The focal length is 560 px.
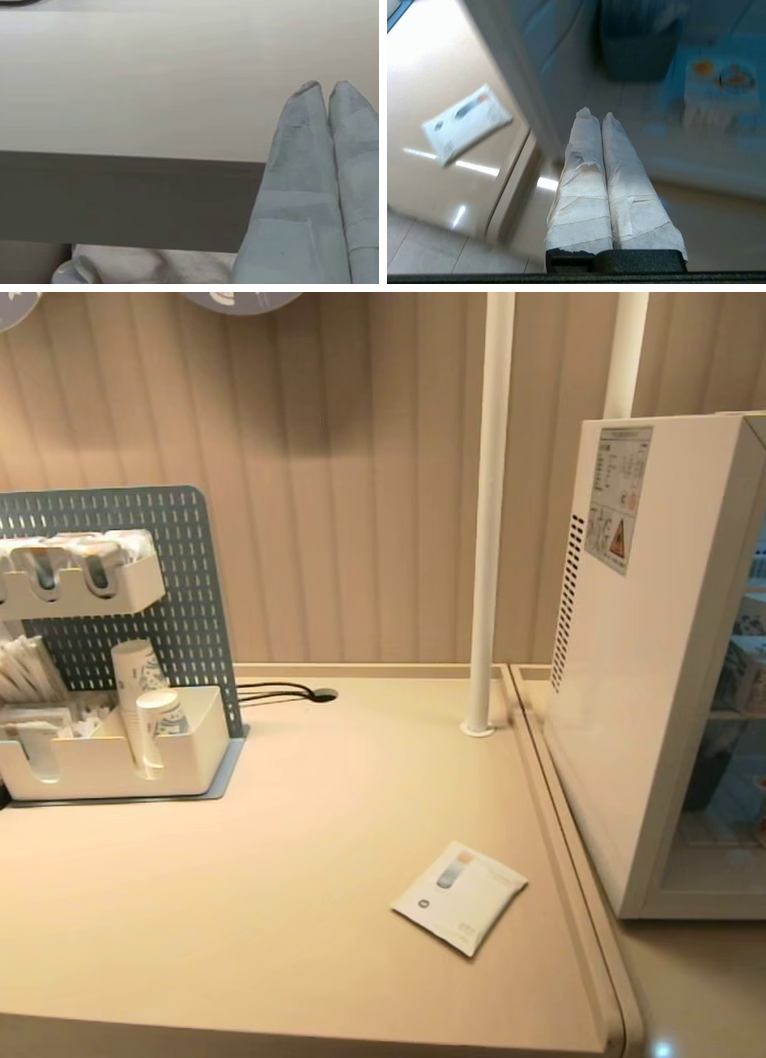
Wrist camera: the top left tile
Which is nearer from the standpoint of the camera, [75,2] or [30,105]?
[30,105]

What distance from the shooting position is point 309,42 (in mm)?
479

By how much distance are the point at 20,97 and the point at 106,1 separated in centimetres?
17.3

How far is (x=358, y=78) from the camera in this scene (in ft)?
1.398

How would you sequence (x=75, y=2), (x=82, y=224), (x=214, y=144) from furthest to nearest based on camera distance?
(x=75, y=2) > (x=82, y=224) > (x=214, y=144)

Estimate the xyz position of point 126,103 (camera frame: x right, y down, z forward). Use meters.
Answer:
(-0.046, -0.030, 0.433)

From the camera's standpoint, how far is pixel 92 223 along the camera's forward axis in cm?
44.1

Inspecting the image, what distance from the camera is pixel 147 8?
56.6cm

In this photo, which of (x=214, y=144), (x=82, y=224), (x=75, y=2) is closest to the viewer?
(x=214, y=144)

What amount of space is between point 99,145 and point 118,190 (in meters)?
0.035

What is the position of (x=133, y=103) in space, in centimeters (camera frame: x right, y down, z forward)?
(-4.1, -3.0, 43.2)

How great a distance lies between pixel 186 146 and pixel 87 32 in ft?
0.673

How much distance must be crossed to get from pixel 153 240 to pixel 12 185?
111 millimetres

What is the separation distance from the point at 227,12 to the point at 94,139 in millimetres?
212

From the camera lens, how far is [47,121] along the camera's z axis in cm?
42.7

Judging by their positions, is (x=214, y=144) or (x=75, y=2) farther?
(x=75, y=2)

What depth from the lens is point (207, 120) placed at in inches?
15.96

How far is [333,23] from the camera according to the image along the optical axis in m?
0.504

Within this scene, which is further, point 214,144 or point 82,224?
point 82,224

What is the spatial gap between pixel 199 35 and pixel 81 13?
13.2cm

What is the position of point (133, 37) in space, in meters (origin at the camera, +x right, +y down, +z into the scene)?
(-0.049, -0.094, 0.516)

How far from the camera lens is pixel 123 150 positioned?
0.388 m

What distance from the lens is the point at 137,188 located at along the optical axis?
0.401 m
